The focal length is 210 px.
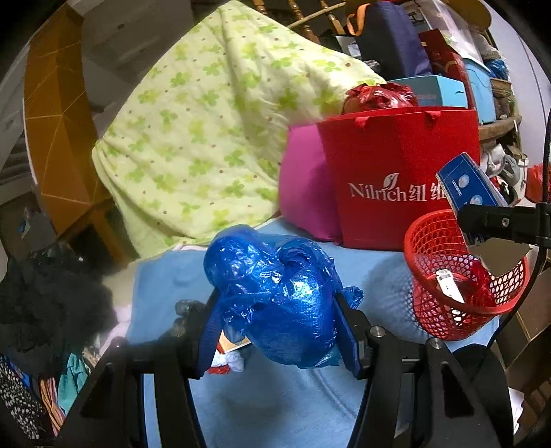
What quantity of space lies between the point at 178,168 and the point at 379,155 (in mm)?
968

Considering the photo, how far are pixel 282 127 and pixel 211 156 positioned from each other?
16.35 inches

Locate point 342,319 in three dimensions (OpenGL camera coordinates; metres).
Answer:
(0.030, -0.037, -0.084)

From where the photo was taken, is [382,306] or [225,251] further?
[382,306]

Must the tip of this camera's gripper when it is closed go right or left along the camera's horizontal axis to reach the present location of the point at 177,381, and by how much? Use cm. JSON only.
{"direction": "left", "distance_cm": 2.9}

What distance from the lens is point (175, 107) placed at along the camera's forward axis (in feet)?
2.881

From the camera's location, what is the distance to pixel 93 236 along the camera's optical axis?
31.95 inches

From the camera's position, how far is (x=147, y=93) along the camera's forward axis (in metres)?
0.814

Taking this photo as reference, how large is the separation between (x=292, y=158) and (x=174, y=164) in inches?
26.02

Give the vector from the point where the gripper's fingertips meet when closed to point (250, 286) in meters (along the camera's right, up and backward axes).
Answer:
(-0.010, 0.012, 0.038)

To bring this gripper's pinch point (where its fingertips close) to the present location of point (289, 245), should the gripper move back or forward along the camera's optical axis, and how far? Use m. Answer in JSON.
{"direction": "back", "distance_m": 0.021}

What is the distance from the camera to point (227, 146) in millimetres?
1004

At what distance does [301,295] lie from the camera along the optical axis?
0.297 feet

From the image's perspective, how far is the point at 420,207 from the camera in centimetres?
33.8

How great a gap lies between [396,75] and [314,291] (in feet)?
2.648

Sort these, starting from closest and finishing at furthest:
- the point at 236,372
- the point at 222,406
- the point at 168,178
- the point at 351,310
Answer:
the point at 351,310 → the point at 222,406 → the point at 236,372 → the point at 168,178

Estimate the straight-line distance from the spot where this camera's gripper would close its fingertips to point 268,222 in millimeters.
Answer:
788

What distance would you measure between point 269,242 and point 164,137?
112.0 centimetres

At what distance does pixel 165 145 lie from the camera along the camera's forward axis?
93.1 cm

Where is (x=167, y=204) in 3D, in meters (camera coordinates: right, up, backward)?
(-0.532, 0.153, -0.943)

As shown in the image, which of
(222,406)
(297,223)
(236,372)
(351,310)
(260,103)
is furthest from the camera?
(260,103)

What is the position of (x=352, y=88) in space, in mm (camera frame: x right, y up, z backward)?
(227, 426, -471)

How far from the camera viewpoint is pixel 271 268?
0.098 meters

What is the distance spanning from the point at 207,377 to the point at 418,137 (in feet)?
1.915

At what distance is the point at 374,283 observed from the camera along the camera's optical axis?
0.401m

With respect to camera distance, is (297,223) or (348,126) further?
(297,223)
